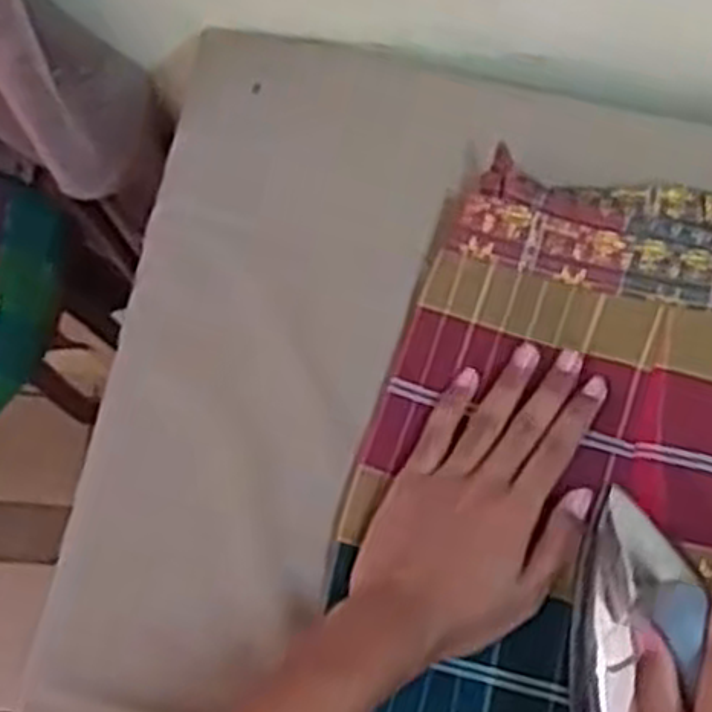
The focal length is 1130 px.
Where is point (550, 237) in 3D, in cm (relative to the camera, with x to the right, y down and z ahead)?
(10.6, -6.4, 60.5)

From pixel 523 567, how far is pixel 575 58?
30.6 cm

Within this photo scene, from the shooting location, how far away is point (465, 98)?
2.163ft

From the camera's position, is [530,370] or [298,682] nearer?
[298,682]

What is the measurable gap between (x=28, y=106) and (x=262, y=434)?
8.63 inches

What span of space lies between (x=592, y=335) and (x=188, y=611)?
255 mm

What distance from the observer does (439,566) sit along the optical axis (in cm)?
54.5

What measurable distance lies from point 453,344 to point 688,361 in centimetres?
12.6

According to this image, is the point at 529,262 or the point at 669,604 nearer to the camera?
the point at 669,604

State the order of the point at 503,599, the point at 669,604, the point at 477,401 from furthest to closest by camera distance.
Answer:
the point at 477,401 > the point at 503,599 > the point at 669,604

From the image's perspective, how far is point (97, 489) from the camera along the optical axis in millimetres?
613

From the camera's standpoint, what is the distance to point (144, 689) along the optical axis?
1.868 ft

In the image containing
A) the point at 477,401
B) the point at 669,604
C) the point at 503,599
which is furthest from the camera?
the point at 477,401

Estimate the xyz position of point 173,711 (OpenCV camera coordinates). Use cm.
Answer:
(-8.9, 17.6, 56.5)

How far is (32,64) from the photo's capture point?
23.99 inches

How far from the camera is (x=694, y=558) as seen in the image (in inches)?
22.02

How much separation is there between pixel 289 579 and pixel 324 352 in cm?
12.5

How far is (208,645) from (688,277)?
31.5cm

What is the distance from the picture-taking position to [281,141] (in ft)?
2.171

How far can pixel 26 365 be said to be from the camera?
0.784 metres

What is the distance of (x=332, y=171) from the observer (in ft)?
2.151

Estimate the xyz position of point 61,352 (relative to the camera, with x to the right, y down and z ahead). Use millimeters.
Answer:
(-217, -2, 878)

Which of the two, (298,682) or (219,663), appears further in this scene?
(219,663)
